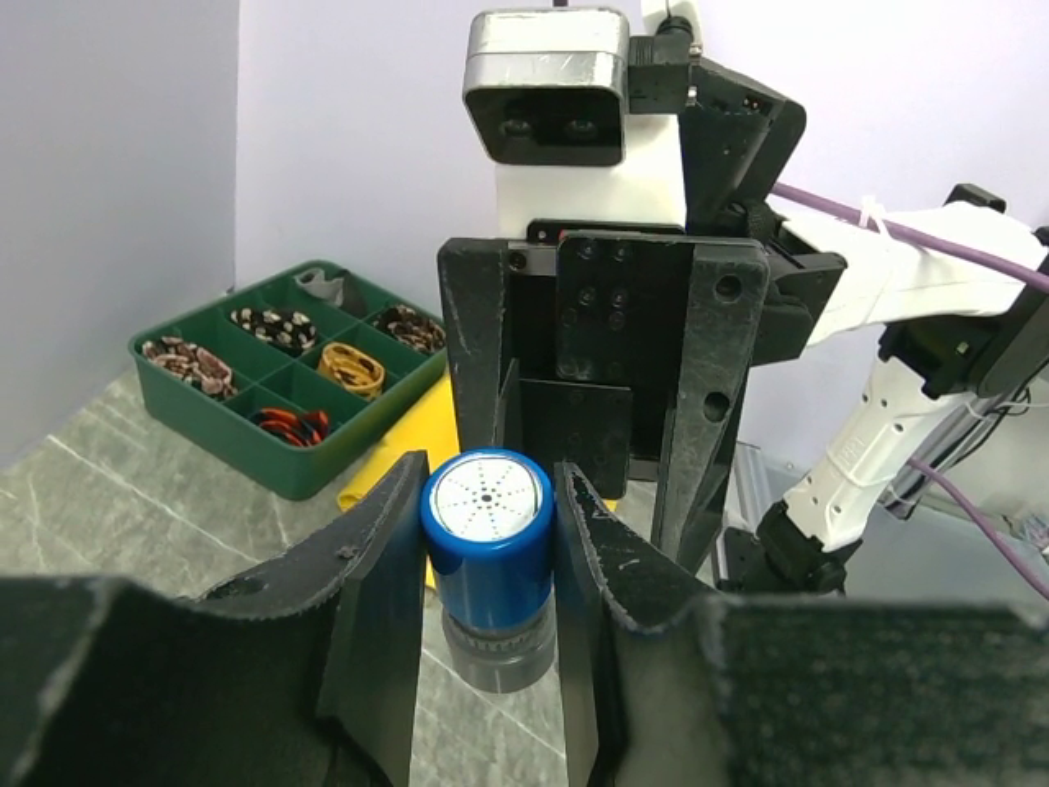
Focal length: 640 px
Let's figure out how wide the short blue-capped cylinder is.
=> 1.8cm
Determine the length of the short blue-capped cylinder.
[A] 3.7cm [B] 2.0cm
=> [A]
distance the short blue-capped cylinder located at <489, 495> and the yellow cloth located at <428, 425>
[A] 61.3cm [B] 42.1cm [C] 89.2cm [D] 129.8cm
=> [A]
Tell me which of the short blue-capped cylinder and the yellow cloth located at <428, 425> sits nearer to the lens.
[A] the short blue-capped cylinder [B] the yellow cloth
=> [A]
